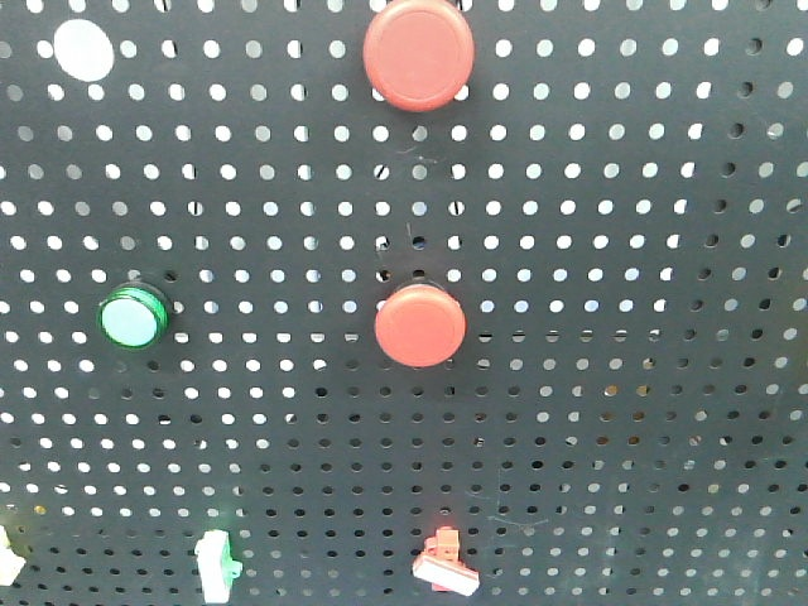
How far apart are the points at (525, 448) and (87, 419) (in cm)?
22.4
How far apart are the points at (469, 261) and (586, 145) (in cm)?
6.8
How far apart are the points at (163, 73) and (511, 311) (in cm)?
17.5
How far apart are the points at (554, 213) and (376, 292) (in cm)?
8.5
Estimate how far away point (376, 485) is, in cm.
33.2
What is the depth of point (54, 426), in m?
0.32
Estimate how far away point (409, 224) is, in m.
0.27
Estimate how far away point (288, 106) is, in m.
0.25
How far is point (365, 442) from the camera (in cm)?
31.9
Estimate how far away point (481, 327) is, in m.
0.29
